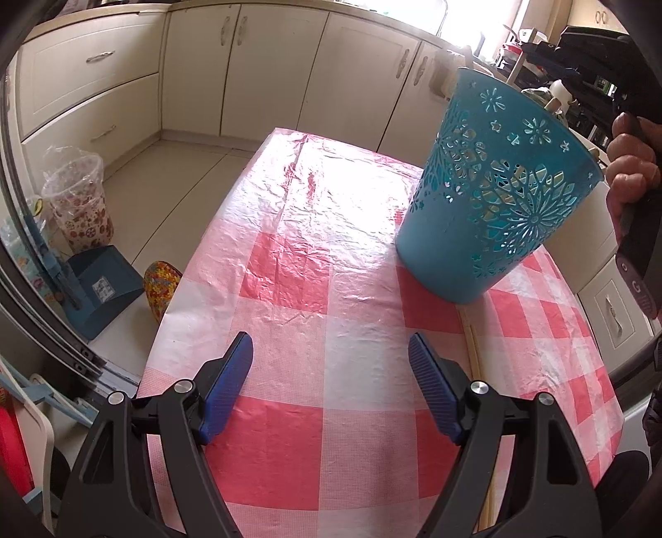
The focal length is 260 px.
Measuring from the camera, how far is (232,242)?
16.5 cm

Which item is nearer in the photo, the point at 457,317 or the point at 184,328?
the point at 184,328

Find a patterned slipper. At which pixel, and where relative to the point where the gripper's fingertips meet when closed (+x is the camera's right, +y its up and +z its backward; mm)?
[161,284], offset (-355, 1, -325)

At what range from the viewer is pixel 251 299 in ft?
0.47

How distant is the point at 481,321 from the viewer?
19.0 cm

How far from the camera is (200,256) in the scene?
0.486ft

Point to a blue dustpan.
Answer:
[104, 290]

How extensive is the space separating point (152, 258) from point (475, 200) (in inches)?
30.96

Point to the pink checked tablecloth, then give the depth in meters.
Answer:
(315, 257), 0.182 meters

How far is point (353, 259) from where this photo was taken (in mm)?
192

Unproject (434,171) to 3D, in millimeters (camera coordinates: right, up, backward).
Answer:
(74, 68, -160)

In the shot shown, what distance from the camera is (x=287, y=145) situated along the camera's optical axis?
0.919ft

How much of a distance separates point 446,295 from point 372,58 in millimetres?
1005

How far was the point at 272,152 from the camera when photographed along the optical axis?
0.849ft

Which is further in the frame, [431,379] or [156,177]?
[156,177]

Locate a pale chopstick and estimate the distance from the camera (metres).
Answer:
[476,361], 0.161 metres

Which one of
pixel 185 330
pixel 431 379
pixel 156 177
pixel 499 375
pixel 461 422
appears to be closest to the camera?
pixel 461 422

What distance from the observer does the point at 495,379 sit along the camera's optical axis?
15.4 cm

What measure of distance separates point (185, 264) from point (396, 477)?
2.366 feet

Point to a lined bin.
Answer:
(80,207)

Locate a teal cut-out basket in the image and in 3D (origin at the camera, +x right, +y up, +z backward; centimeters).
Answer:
[492,194], at (9.7, 4.4, -12.4)

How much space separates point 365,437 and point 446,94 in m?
1.05

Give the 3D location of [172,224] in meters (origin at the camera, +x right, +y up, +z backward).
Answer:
(-0.520, 0.149, -0.724)
